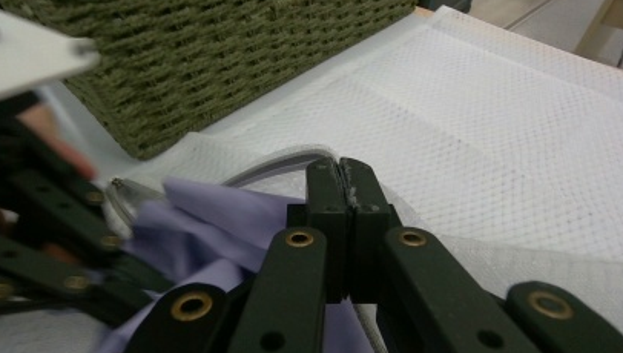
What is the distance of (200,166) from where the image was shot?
0.820 ft

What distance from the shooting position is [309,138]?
0.27 metres

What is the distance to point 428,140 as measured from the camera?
0.844 feet

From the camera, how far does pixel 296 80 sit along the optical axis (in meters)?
0.32

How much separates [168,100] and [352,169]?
19.2 cm

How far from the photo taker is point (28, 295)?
122mm

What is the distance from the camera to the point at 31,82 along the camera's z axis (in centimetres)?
9.6

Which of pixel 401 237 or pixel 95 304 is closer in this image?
pixel 401 237

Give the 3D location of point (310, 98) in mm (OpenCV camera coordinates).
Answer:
(-1, -70, 301)

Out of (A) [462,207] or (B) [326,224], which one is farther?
(A) [462,207]

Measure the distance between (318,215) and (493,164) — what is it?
8.02 inches

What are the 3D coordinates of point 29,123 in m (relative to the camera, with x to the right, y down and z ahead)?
(-0.119, -0.022, 0.141)

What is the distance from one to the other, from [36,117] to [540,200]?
0.28 meters

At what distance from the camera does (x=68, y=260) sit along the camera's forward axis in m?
0.14

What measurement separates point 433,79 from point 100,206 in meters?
0.29

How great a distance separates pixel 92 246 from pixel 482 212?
21.2 cm

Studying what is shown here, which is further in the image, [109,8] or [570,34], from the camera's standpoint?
[570,34]

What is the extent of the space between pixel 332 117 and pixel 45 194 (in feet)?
0.66

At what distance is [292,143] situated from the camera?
262mm

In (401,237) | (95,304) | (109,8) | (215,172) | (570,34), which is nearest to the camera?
(401,237)

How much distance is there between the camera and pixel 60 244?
0.467ft

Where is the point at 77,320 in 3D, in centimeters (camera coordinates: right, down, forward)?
(-12.4, 7.6, 17.8)

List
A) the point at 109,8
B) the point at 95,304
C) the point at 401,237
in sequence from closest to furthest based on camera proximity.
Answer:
the point at 401,237, the point at 95,304, the point at 109,8
